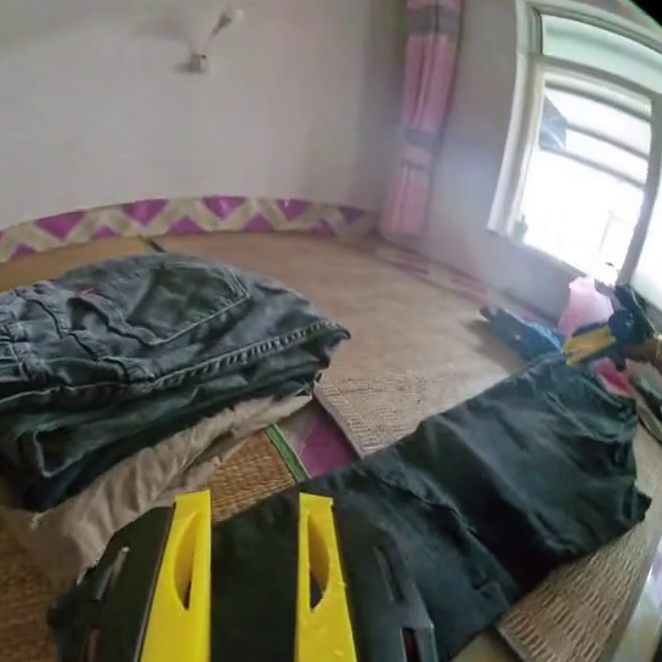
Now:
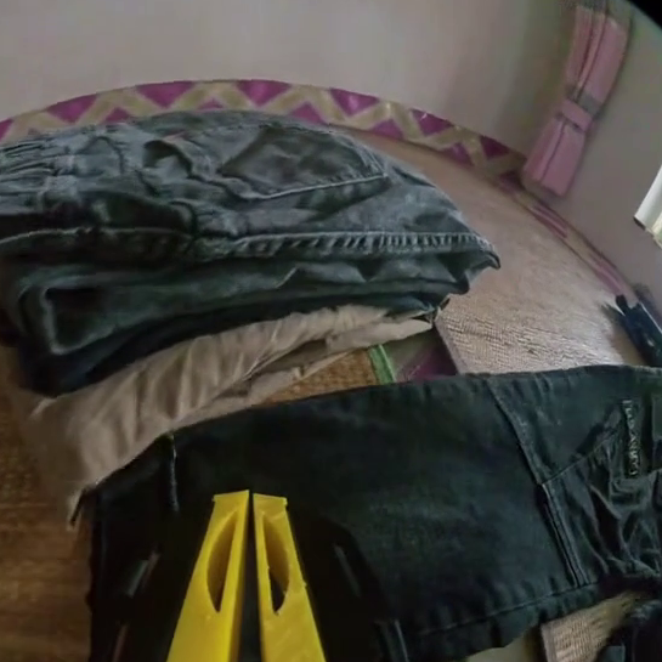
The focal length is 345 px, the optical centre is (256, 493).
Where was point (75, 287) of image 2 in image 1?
[55, 429]
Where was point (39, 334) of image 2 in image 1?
[33, 464]
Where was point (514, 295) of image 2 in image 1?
[380, 345]
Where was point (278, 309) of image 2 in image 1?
[191, 418]
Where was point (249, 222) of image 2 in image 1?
[160, 367]
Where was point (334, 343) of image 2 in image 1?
[238, 432]
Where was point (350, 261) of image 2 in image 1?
[234, 372]
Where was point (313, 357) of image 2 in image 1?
[226, 446]
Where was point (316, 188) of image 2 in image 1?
[200, 323]
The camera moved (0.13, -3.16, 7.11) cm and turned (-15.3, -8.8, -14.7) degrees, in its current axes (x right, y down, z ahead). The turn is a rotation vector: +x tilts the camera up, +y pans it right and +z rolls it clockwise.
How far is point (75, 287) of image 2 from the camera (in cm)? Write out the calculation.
Match in image 1: (55, 429)
Lens distortion: too large to triangulate
Depth by eye ≈ 13.2 cm
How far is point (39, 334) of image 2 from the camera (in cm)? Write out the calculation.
Match in image 1: (33, 464)
Lens distortion: too large to triangulate
Depth by eye ≈ 13.6 cm
